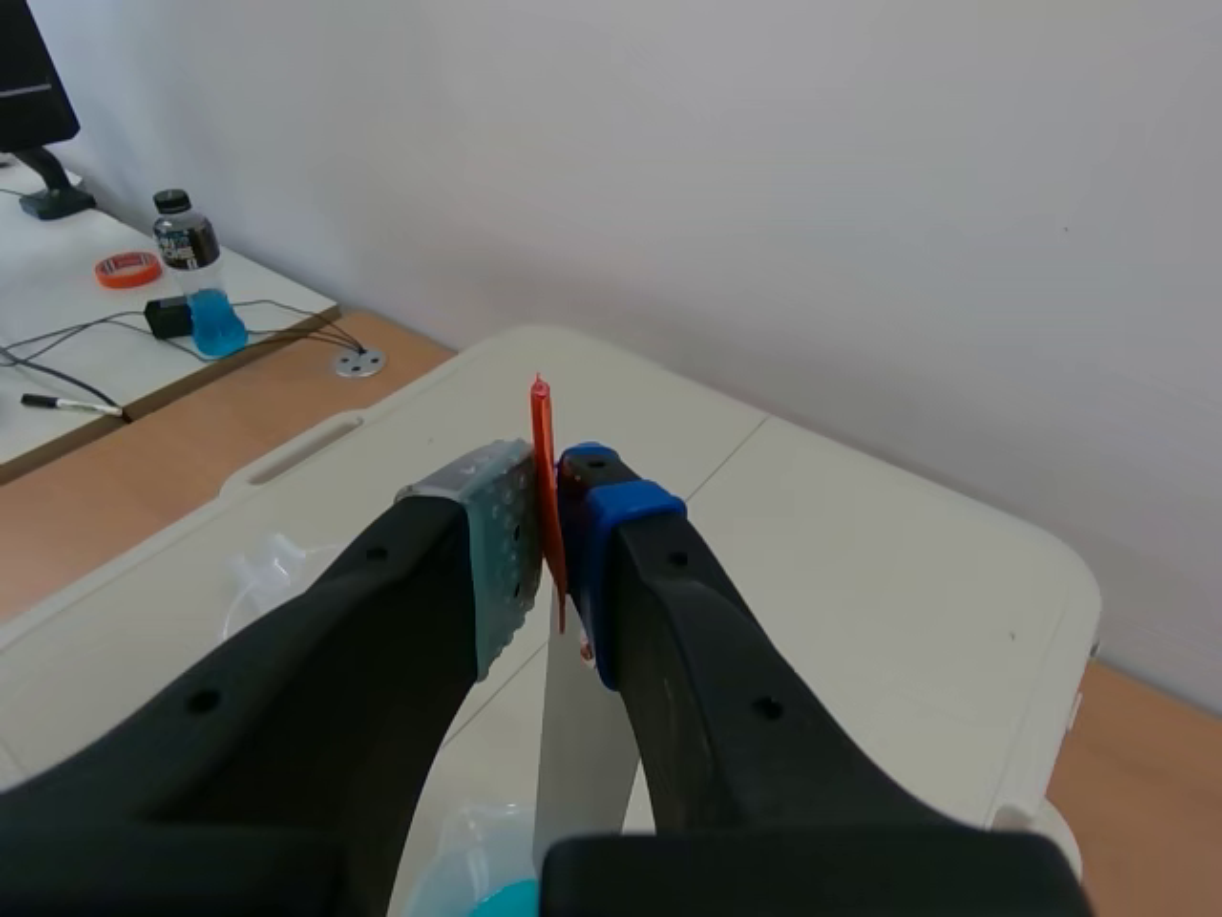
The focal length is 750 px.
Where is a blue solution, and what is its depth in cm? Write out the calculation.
Position in the image: (218, 333)
Edges: (197, 290), (230, 355)
Size in the image = sqrt((230 - 197)^2 + (355 - 290)^2) = 73 px
Real size ≈ 9.6 cm
Distance = focal length * real size / size in the image = 750 * 9.6 / 73 = 98.6 cm
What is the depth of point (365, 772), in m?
0.08
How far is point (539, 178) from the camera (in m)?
0.82
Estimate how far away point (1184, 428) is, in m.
0.58
